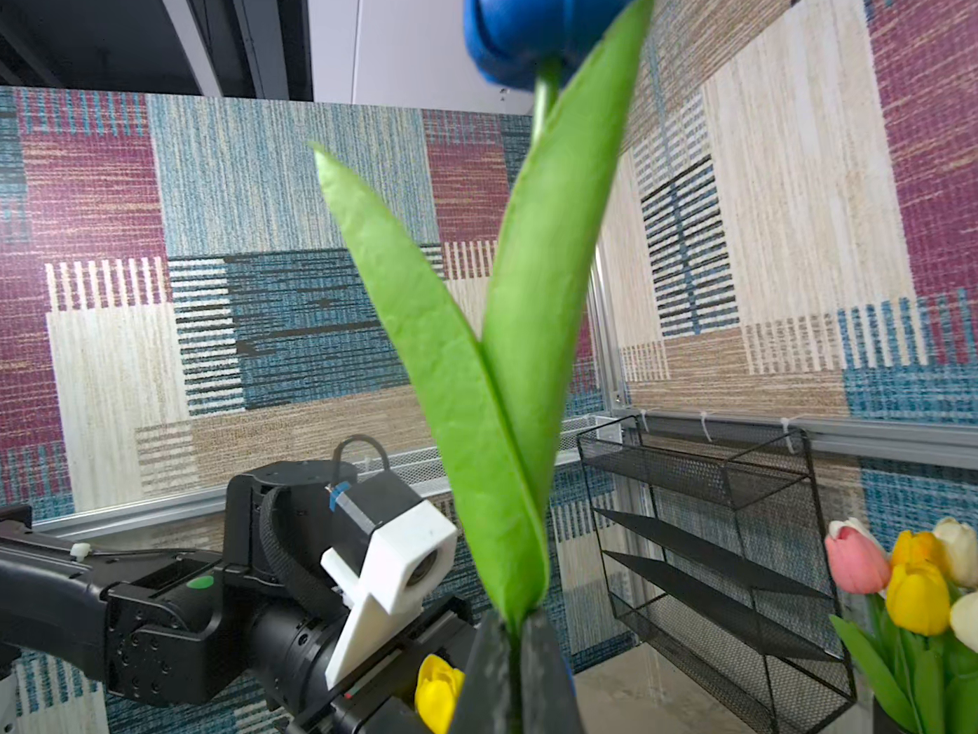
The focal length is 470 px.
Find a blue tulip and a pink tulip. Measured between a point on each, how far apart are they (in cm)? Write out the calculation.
Blue tulip: pixel (542, 3), depth ~ 8.1 cm
Pink tulip: pixel (859, 568), depth ~ 35.2 cm
Gap in the image plane ~ 31.9 cm
Depth gap = 35.2 - 8.1 = 27.1 cm
Straight-line distance = sqrt(gap in the image plane**2 + depth gap**2) = sqrt(31.9**2 + 27.1**2) = 41.9 cm
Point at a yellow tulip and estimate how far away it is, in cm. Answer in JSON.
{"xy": [915, 594], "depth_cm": 31.4}
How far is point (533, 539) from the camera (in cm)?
8.4
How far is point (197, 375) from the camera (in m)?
0.674
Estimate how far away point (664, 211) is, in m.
0.725
